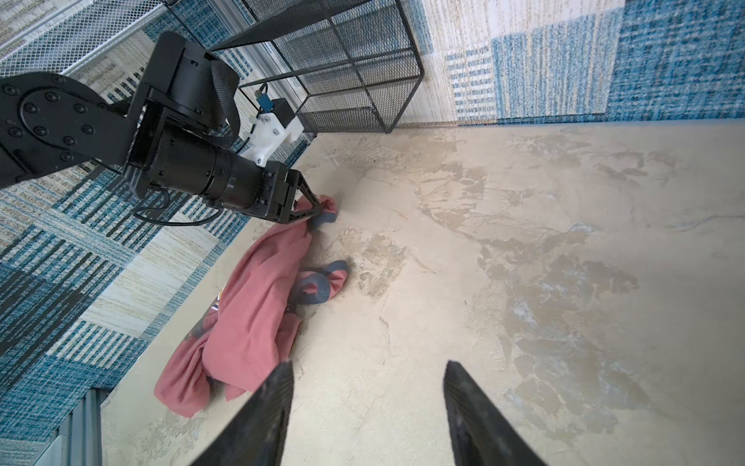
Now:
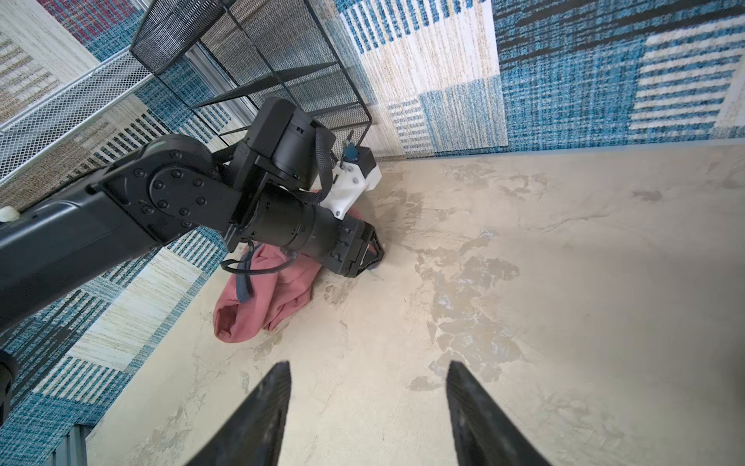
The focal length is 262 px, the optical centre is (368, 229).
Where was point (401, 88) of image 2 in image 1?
[469, 31]
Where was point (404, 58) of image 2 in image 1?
out of view
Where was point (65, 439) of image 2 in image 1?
[81, 401]
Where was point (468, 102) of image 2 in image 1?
[562, 51]
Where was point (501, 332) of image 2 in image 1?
[613, 364]
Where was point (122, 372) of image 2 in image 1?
[137, 338]
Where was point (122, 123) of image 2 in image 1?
[131, 66]
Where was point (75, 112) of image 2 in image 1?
[76, 48]
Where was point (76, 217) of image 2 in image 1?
moved
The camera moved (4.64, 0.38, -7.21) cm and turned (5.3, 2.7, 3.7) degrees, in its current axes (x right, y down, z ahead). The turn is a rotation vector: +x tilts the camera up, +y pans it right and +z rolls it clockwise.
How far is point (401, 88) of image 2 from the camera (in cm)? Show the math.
Same point in image 1: (469, 31)
Lens distortion: small, but non-square pixels can throw off triangulation
Depth ≈ 45.1 cm
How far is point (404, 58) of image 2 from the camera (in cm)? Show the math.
Same point in image 1: out of view, so can't triangulate
Depth ≈ 41.1 cm
